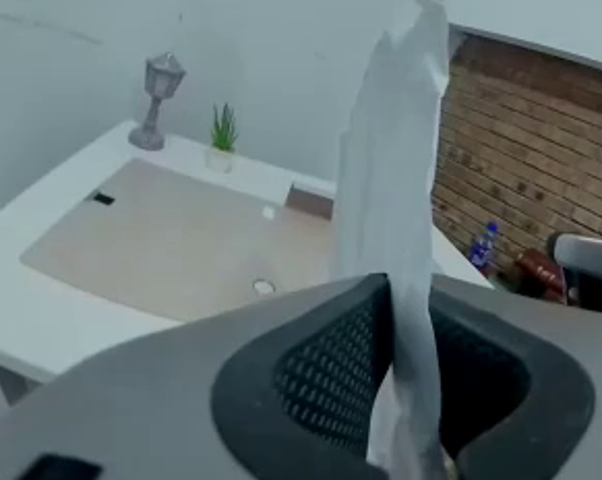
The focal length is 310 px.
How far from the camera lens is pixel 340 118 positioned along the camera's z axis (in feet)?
3.716

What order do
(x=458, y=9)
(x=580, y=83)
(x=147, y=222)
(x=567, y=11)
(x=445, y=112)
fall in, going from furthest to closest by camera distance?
1. (x=445, y=112)
2. (x=458, y=9)
3. (x=580, y=83)
4. (x=567, y=11)
5. (x=147, y=222)

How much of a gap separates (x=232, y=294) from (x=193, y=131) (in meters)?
0.617

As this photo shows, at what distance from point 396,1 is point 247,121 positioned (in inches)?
28.94

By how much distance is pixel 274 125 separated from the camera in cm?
98.3

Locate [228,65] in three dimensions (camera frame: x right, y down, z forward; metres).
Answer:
(-0.218, -0.453, 0.767)

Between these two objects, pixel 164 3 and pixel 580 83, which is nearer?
pixel 164 3

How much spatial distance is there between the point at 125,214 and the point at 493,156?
1161 millimetres

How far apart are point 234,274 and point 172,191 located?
19.8 cm

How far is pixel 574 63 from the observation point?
0.702m

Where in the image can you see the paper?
(387, 154)

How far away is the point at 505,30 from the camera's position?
0.744 m

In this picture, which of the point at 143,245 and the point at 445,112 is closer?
the point at 143,245

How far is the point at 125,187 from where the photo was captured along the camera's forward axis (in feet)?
1.553

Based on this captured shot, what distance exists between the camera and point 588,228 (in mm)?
813

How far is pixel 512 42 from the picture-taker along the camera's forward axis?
2.544ft

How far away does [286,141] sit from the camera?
3.466ft

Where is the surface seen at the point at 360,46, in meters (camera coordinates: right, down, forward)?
(0.194, -0.686, 0.960)
